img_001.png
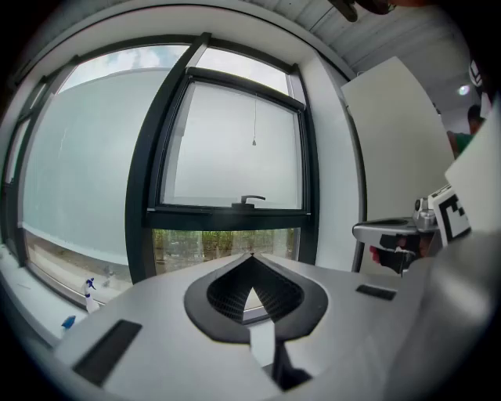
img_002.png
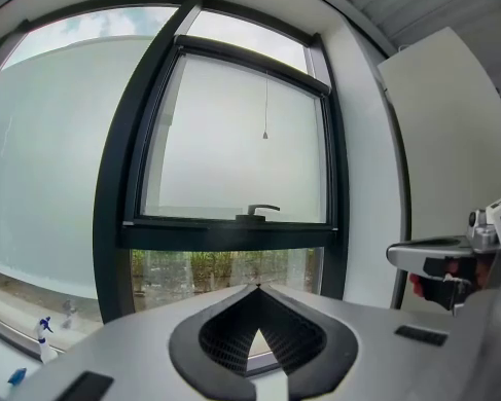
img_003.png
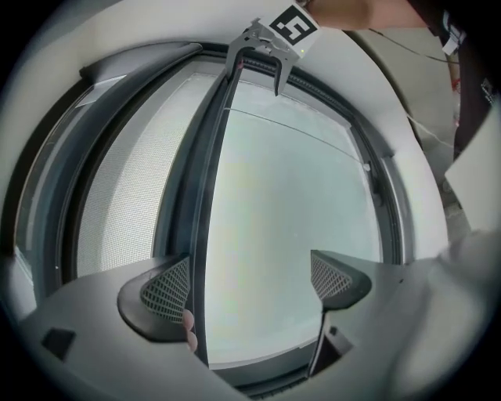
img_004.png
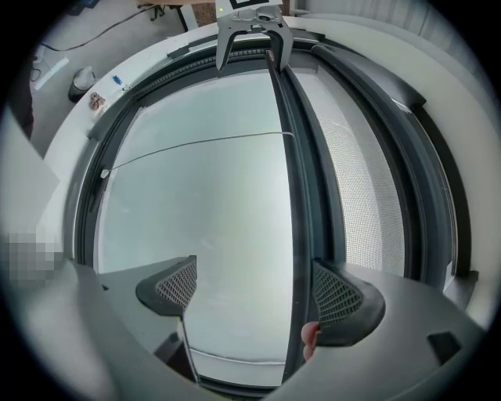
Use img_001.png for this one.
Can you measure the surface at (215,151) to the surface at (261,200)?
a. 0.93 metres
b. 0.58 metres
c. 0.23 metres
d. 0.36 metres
d
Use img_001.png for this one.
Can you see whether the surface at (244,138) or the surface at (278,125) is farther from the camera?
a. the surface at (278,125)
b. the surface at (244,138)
a
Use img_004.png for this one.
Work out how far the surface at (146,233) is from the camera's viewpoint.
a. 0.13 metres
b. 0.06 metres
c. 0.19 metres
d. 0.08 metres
c
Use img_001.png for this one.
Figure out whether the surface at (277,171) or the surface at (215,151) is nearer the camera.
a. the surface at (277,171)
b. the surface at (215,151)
b
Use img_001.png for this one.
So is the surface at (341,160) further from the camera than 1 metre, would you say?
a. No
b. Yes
a
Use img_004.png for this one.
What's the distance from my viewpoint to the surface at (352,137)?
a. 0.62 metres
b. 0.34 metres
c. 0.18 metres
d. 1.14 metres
c
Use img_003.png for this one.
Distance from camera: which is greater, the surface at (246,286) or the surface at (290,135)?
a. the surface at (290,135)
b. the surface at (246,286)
a
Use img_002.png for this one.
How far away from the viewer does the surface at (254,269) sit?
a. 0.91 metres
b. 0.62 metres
b
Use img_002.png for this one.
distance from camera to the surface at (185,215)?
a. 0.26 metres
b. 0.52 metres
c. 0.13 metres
b
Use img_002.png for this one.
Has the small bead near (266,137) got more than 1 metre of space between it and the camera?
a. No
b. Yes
a
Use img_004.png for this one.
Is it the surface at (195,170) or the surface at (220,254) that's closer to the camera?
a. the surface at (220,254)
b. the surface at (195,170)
a
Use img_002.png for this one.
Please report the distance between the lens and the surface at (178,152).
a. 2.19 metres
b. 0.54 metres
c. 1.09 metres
b
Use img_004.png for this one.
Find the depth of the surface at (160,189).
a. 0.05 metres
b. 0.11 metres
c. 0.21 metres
c
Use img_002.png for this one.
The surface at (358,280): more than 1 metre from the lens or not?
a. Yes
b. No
b
